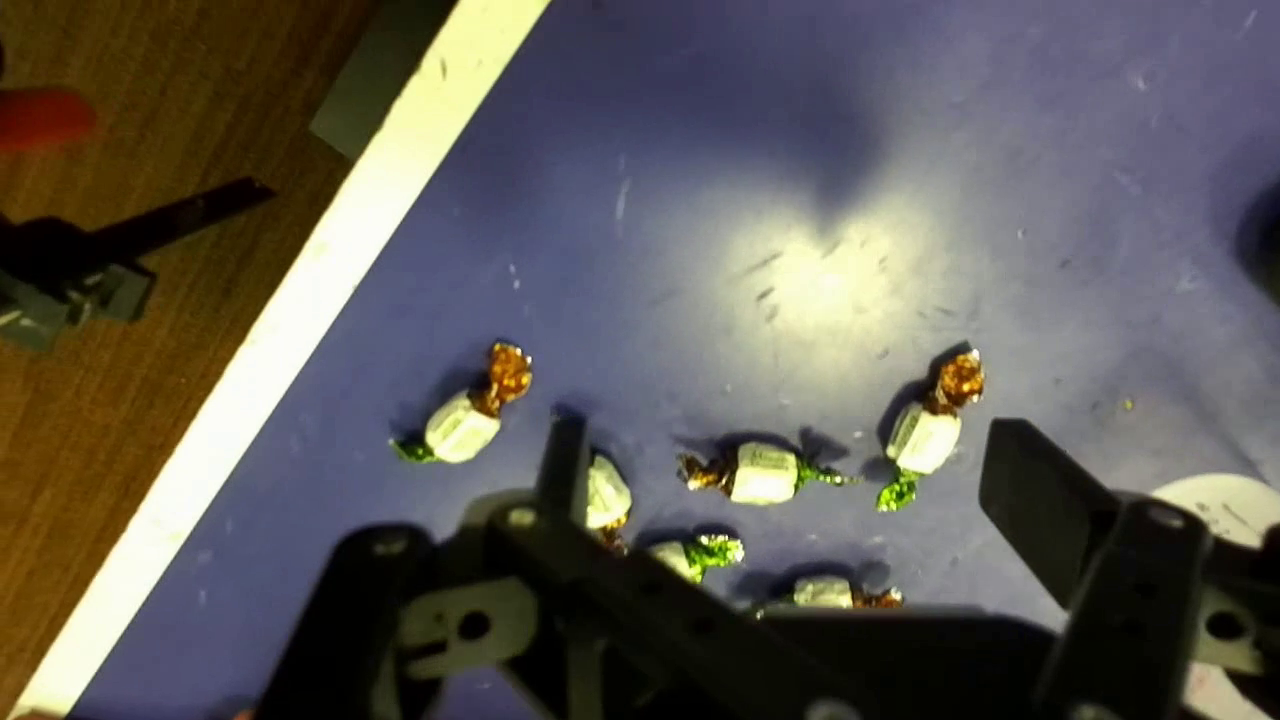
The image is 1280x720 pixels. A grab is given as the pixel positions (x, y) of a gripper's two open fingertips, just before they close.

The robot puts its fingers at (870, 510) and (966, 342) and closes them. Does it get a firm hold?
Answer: No

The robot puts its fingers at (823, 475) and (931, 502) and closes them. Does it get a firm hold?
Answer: No

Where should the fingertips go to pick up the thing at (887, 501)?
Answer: [[861, 410], [968, 448]]

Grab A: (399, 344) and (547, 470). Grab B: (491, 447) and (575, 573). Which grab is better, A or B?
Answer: A

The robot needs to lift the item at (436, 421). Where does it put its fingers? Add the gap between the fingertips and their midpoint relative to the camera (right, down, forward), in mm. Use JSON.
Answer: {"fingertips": [[434, 362], [529, 439]], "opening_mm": 42, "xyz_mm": [-55, 13, 250]}

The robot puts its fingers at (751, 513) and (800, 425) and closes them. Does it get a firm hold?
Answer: Yes

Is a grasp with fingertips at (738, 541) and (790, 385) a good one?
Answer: Yes

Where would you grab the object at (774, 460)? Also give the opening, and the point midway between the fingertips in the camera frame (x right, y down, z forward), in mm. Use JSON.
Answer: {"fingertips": [[742, 514], [777, 417]], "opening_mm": 42, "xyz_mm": [41, 37, 260]}

